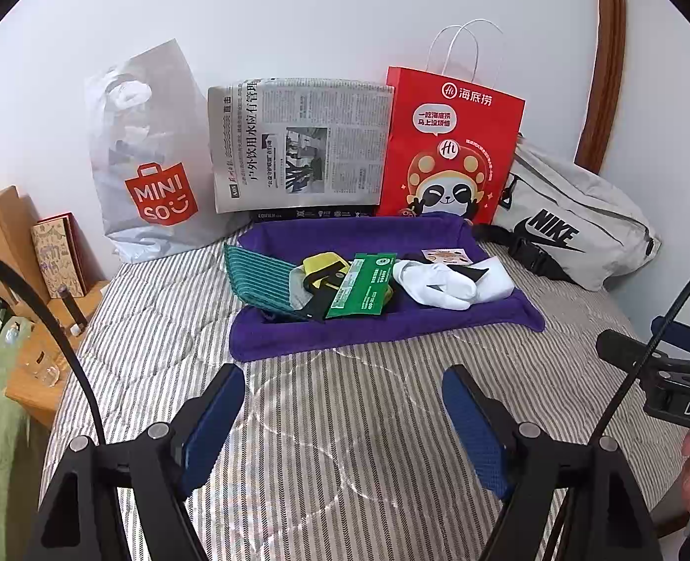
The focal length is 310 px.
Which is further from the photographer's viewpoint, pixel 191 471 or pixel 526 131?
pixel 526 131

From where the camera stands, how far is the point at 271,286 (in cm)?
31.2

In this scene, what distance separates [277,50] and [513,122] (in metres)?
0.409

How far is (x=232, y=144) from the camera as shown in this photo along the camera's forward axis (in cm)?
38.5

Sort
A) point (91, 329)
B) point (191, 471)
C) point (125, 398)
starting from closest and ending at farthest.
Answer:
point (191, 471) → point (125, 398) → point (91, 329)

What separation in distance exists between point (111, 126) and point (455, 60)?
1.793 feet

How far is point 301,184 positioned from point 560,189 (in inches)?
18.26

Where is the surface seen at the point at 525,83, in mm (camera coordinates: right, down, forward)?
(374, -412, 452)

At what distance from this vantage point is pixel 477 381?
0.302 m

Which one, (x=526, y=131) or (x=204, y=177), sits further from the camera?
(x=526, y=131)

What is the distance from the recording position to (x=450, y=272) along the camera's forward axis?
32.4 cm

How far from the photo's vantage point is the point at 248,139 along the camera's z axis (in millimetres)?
396

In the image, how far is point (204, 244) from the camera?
17.52 inches

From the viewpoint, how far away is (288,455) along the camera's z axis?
230mm

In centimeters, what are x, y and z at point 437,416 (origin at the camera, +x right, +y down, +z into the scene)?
(9.1, 13.3, 26.9)

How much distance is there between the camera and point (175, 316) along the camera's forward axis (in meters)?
0.339

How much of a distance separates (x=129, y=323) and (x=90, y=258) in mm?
460

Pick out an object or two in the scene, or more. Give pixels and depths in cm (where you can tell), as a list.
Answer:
- grey Miniso bag (150, 162): 29.5 cm
- striped bedspread (348, 440): 24.7 cm
- green packet (361, 286): 33.7 cm
- purple cloth tray (378, 328): 31.8 cm
- red paper bag (448, 147): 44.1 cm
- wooden bedside shelf (24, 377)
